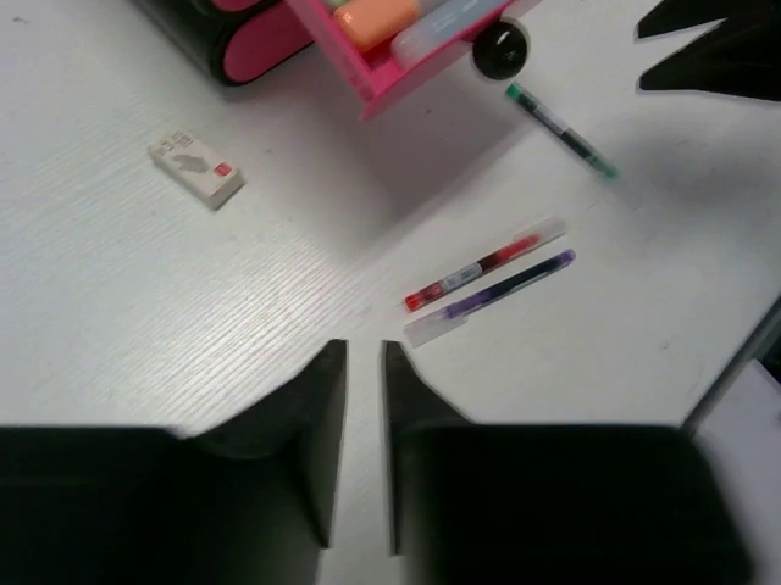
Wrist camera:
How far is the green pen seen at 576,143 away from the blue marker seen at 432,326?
around 7.9 in
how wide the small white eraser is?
around 1.2 in
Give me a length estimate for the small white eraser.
around 2.2 in
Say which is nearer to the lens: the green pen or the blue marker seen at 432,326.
the blue marker
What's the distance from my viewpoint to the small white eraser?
around 12.3 in
